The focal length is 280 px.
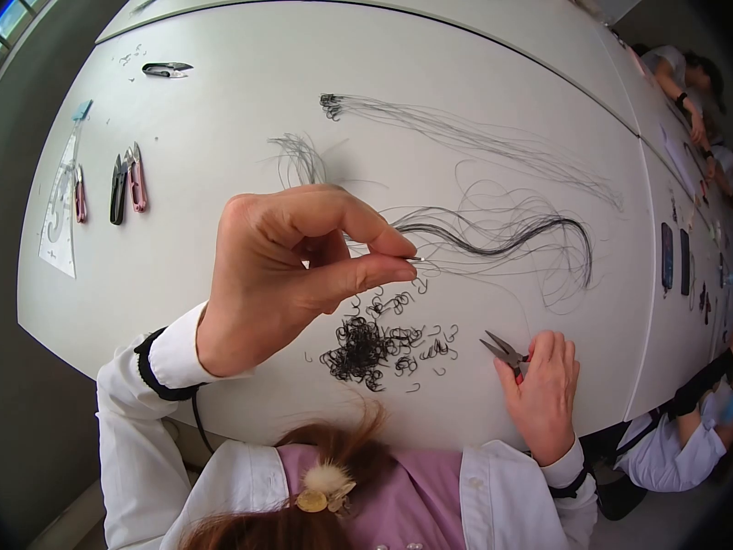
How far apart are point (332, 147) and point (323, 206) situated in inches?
7.46

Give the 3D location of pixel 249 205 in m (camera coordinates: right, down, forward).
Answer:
(-0.045, -0.027, 0.101)

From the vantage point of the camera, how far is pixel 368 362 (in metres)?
0.265

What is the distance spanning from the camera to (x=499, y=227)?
0.284 m

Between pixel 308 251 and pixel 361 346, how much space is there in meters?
0.145

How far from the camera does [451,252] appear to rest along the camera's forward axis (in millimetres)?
278

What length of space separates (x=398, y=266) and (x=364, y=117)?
0.709 feet

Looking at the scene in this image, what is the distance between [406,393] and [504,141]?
1.028ft

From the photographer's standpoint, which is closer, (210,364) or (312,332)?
(210,364)

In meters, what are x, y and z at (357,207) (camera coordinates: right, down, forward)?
(-0.004, -0.027, 0.112)

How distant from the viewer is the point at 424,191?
27.7 cm

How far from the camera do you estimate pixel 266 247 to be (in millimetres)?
105

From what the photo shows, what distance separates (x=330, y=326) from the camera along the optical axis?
260 millimetres

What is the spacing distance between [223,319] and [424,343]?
20.6cm

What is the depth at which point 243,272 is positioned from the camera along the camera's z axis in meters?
0.106

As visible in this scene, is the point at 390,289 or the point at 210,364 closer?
the point at 210,364

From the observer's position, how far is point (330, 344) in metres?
0.261

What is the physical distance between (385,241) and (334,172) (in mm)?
175

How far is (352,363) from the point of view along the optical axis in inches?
10.29

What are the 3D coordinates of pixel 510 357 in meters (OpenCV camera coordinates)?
(0.156, 0.089, 0.265)
